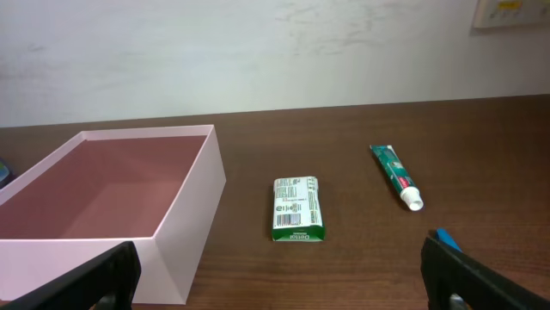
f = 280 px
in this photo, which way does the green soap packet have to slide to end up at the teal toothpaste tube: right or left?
right
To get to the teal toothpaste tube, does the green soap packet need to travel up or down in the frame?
up
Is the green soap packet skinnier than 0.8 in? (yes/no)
no
